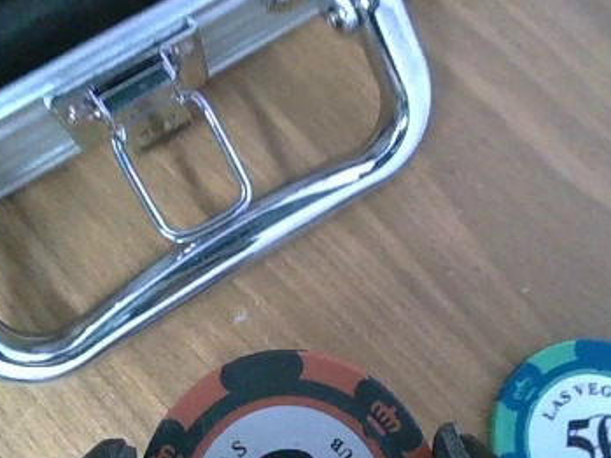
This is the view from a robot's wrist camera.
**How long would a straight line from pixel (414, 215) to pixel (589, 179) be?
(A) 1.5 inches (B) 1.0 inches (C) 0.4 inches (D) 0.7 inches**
A

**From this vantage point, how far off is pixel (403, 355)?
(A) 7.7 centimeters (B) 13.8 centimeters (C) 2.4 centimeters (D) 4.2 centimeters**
B

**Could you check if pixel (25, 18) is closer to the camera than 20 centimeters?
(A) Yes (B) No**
A

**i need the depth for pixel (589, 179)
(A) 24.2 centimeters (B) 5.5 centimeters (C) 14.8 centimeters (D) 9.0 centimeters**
C

